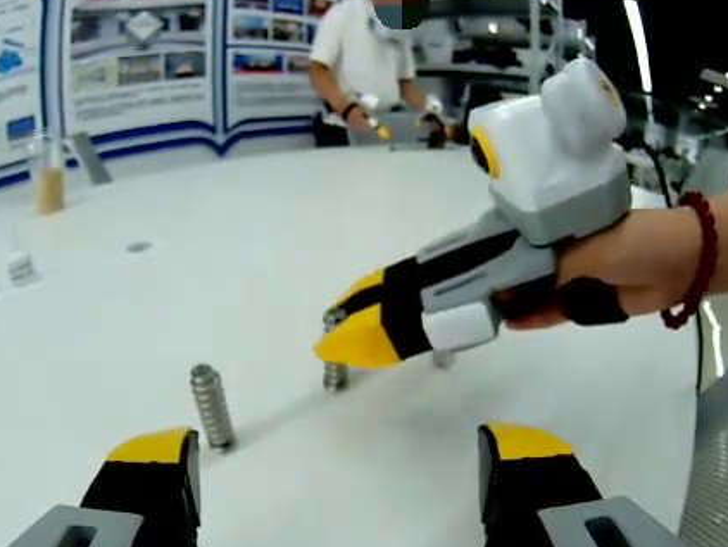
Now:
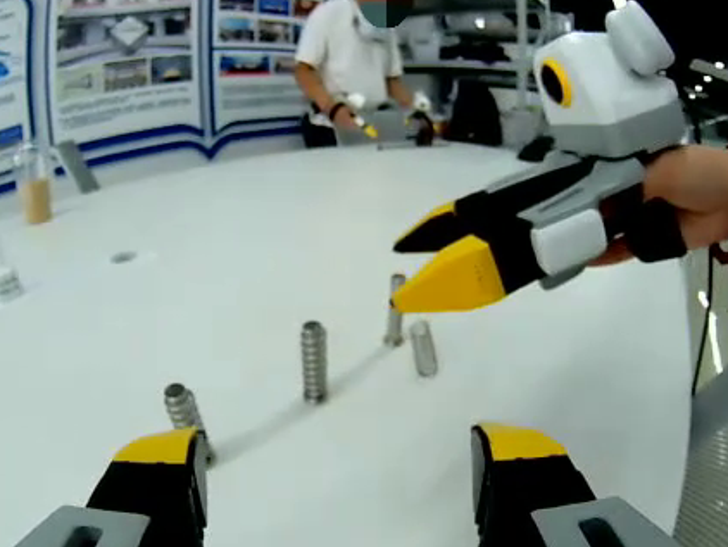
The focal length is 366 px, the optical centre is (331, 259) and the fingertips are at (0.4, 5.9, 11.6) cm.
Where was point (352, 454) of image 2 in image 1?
[370, 442]
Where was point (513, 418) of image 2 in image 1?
[521, 416]
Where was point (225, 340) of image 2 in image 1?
[242, 329]
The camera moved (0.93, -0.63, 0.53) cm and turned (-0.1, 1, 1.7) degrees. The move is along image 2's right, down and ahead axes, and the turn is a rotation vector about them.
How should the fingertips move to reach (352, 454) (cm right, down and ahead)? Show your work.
Same point in image 1: (370, 442)
Lens distortion: large, but it mostly cancels out here
Without the rotation = (370, 442) rotated by (0.1, -1, -1.7) degrees = (369, 440)
Shift in x = 369 − 352 = 17 px
Pixels from centre = 369 − 331 = 38 px
Depth = (focal length × move right − pixels from centre × move ahead) ÷ shift = (366 × 0.93 − 38 × 0.53) ÷ 17 = (340.38 − 20.14) ÷ 17 = 320.24 ÷ 17 = 18.8 cm
Right of the camera ≈ 1.2 cm
Down from the camera ≈ 11.2 cm
From the fingertips = (right, down, depth) − fingertips = (1.2, 11.2, 18.8) − (0.4, 5.9, 11.6) = (0.8, 5.3, 7.2) cm
Between the fingers? no
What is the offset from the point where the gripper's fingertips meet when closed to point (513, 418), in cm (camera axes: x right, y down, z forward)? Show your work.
Same point in image 1: (521, 416)
Lens distortion: too large to triangulate
Depth ≈ 20.0 cm
Right of the camera ≈ 11.7 cm
Down from the camera ≈ 10.3 cm
From the fingertips = (right, down, depth) − fingertips = (11.7, 10.3, 20.0) − (0.4, 5.9, 11.6) = (11.3, 4.4, 8.4) cm
Between the fingers? no
